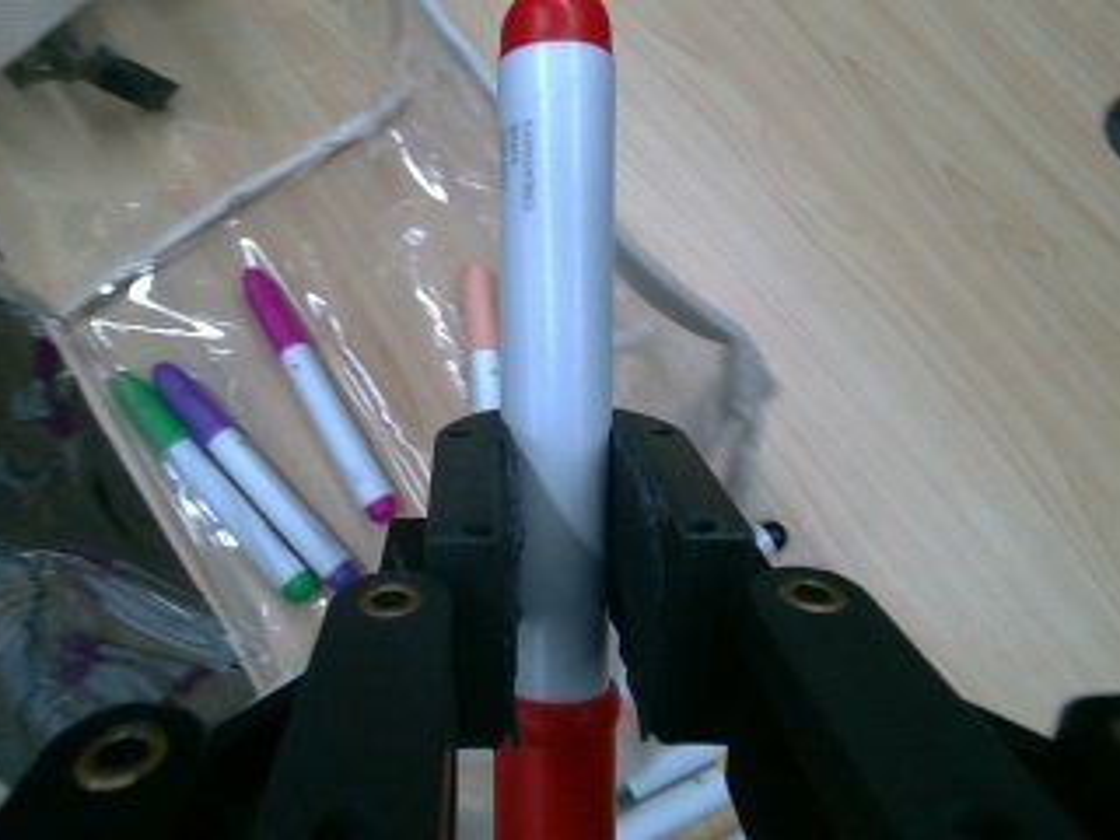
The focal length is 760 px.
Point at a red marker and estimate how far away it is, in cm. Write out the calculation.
Location: (554, 771)
Edges: (505, 420), (610, 420)
Size in pixels = 610 − 505 = 105 px
Real size ≈ 1.5 cm
Distance from the camera = focal length × real size ÷ size in pixels = 760 × 1.5 ÷ 105 = 10.9 cm
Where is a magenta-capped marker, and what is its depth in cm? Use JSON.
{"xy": [264, 299], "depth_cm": 35.1}
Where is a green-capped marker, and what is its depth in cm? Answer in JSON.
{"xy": [141, 407], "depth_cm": 34.2}
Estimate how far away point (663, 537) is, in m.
0.079
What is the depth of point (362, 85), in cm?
39.5
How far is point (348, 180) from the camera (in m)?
0.381
